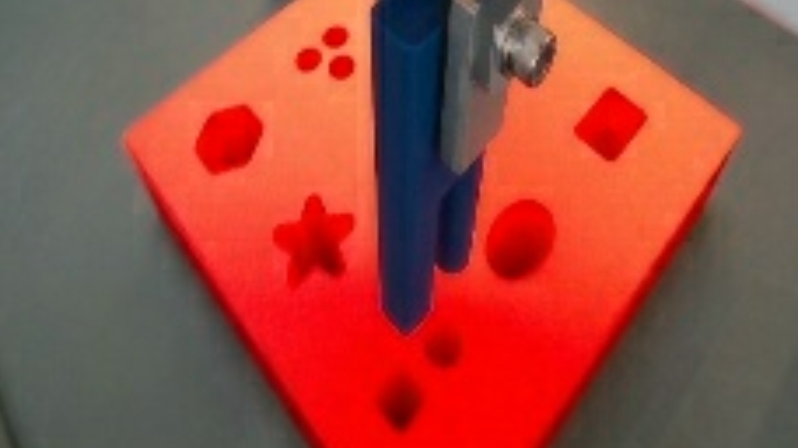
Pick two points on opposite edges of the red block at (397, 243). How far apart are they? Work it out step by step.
Physical size ≈ 23.4 cm
Edges: (172, 97), (592, 370)
Size in the image = √((592 - 172)² + (370 - 97)²) = 501 px
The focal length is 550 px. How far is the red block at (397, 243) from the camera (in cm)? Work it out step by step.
Depth = focal length · physical size / size in the image = 550 · 23.4 / 501 = 25.7 cm
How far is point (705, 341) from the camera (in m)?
0.276
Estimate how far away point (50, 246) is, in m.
0.316
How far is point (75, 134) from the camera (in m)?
0.355
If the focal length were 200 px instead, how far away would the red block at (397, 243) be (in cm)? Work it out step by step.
Depth = focal length · physical size / size in the image = 200 · 23.4 / 501 = 9.3 cm
